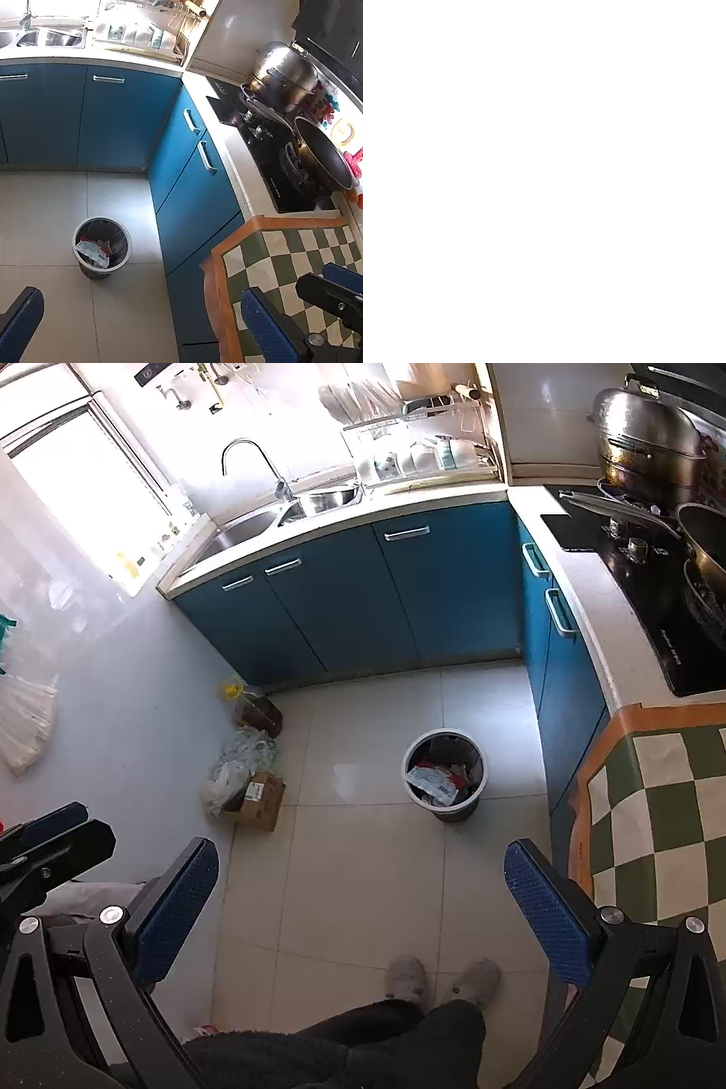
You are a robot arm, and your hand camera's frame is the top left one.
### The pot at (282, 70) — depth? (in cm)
Estimated at 78.9 centimetres.

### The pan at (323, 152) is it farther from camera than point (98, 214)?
nope

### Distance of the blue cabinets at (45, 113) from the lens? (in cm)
Its depth is about 92.3 centimetres.

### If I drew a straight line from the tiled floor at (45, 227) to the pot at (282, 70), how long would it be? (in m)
Around 1.295 metres, point to point.

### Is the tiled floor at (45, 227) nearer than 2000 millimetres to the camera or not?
yep

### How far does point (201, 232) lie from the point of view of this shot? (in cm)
Around 80.2 centimetres.

